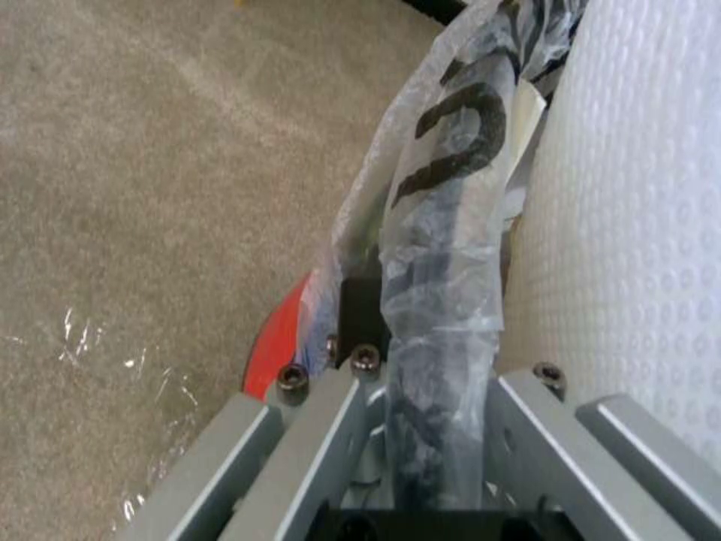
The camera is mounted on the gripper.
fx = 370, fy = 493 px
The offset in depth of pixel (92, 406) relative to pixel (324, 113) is -241 millimeters.
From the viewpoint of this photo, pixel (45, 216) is 403 millimeters away.
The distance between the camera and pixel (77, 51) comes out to 497 millimeters.
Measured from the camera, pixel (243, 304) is 433 millimeters away.
